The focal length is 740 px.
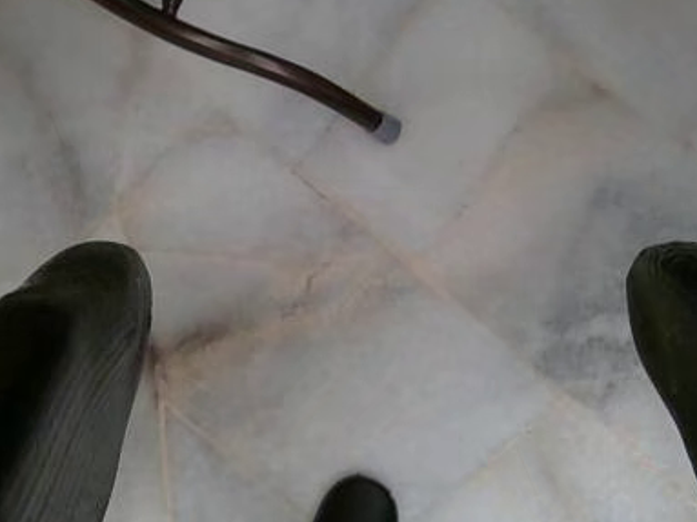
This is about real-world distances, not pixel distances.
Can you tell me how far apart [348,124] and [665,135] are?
0.968 feet

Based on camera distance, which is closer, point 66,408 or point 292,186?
point 66,408

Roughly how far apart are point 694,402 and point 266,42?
0.70m

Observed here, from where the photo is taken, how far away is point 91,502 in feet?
0.25

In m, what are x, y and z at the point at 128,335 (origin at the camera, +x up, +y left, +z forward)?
(-0.009, 0.027, 0.088)

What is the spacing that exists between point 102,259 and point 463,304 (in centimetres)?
60.3

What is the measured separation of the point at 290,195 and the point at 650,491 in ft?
1.31

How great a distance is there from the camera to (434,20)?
738 mm

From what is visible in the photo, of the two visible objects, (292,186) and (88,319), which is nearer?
(88,319)

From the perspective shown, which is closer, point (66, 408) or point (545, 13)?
point (66, 408)

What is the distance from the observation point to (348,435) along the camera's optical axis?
656 mm

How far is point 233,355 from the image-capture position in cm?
67.2

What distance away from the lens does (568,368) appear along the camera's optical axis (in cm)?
66.6

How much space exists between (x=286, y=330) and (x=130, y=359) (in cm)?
59.0

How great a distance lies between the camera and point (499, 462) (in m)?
0.65

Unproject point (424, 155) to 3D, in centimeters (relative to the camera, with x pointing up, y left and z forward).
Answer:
(9.9, -7.2, 70.8)

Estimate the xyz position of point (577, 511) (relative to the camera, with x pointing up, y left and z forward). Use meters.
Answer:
(-0.209, -0.189, 0.641)

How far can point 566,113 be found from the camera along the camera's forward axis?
2.349ft

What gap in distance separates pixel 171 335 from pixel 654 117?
49.6cm

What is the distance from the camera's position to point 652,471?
2.119 feet

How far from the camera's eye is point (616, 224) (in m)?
0.69
